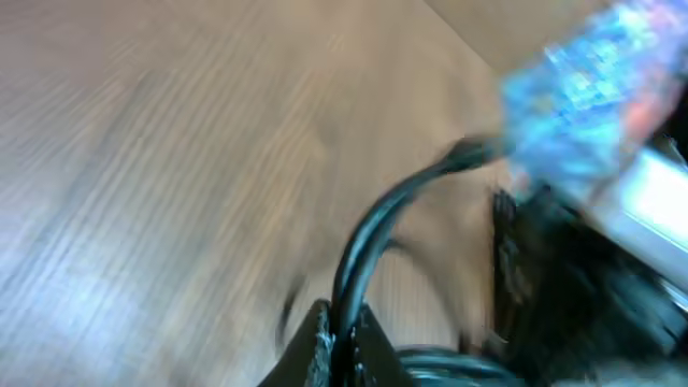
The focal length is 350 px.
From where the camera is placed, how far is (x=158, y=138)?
287 millimetres

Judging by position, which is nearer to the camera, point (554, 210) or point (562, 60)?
point (554, 210)

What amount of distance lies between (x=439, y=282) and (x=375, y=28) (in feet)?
1.38

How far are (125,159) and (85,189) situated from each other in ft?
0.12

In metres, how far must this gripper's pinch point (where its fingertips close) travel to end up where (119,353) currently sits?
0.20

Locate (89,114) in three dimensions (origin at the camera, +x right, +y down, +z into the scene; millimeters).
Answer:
(-193, -60, 262)

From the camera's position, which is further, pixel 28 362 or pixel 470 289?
pixel 470 289

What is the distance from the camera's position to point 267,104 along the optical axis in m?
0.37

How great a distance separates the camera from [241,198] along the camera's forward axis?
31.1 cm

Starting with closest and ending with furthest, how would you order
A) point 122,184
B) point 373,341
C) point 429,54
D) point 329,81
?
point 373,341, point 122,184, point 329,81, point 429,54

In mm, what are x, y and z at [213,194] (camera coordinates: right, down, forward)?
(-112, 0, 297)

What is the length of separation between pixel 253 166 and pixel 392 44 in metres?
0.39

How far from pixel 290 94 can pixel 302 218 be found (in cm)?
15.2

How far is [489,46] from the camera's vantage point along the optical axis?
803 mm

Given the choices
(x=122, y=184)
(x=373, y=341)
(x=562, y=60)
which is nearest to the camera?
(x=373, y=341)

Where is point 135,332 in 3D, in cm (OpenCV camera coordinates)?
(-13.7, 9.1, 22.7)

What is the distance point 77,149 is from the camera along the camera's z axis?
248 mm

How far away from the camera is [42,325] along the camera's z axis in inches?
7.94

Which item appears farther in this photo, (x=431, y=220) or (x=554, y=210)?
(x=431, y=220)

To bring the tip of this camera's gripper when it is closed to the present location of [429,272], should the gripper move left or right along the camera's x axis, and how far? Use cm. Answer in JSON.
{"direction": "right", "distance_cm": 10.3}

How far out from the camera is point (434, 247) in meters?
0.45

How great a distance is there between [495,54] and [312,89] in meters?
0.58

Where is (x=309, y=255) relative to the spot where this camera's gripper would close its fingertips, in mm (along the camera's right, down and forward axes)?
(-33, 24, 236)

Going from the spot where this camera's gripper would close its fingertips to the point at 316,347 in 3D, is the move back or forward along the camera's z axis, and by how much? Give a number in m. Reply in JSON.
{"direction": "back", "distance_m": 0.028}

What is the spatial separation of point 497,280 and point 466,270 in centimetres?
6.2

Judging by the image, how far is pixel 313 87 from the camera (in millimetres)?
429

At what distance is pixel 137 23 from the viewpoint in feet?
1.04
